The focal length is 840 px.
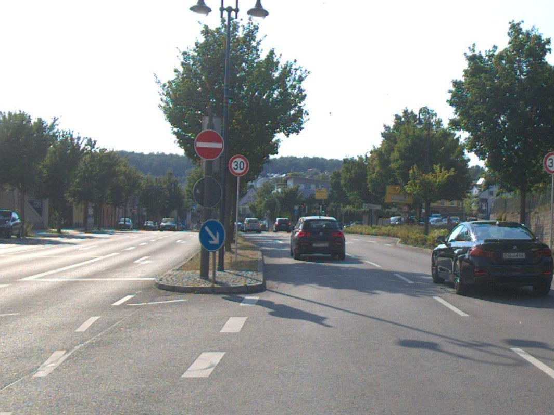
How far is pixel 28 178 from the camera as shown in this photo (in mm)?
52486

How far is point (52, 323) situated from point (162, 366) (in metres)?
3.64

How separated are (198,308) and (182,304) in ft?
2.18

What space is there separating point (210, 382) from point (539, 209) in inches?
1641

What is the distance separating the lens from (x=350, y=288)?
17271 millimetres

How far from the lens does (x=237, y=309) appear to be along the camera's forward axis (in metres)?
13.4

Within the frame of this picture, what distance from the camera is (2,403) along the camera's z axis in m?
6.85

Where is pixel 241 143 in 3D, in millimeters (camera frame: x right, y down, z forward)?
(-1151, -2050, 28366)

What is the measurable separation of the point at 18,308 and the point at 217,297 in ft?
10.9

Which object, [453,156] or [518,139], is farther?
[453,156]

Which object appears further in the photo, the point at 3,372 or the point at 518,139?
the point at 518,139

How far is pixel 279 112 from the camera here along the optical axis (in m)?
28.2

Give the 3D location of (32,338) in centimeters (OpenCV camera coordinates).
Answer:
(-290, 149, 1037)

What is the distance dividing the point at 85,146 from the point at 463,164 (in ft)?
96.5

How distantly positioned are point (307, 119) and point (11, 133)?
26.4 metres

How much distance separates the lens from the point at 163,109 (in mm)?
29959

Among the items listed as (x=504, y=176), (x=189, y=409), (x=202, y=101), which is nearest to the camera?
(x=189, y=409)

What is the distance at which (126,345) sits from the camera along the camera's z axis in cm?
983

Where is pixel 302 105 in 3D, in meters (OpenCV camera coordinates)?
(0.92, -3.49, 30.36)

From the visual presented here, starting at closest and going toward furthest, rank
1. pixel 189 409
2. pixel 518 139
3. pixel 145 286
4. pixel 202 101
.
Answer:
1. pixel 189 409
2. pixel 145 286
3. pixel 518 139
4. pixel 202 101

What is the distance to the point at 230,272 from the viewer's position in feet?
63.8

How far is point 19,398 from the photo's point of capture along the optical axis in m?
7.14

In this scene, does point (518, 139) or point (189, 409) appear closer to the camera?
point (189, 409)
